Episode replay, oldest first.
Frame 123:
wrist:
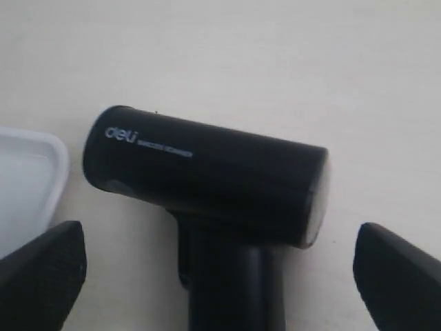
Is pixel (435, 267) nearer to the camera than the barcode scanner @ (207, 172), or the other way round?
Pixel (435, 267).

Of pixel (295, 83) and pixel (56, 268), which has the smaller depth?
Pixel (56, 268).

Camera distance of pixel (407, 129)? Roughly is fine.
Around 7 inches.

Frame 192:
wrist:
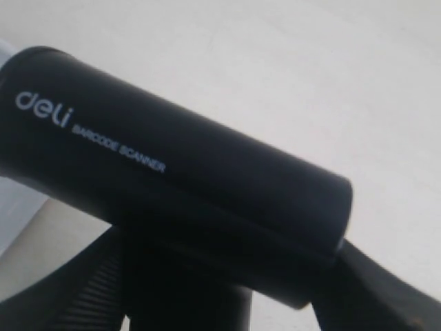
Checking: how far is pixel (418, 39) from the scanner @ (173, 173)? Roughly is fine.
Around 13 inches.

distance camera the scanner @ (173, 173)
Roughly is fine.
Around 3 inches.

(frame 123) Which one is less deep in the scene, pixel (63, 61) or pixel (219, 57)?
Pixel (219, 57).

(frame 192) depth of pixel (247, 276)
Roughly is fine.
Around 3 inches.

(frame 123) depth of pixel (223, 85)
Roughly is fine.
Around 9 inches.

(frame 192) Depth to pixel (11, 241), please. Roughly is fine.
Around 8 inches.

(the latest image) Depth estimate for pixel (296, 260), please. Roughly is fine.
Around 3 inches.

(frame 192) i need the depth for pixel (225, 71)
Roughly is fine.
Around 11 inches.

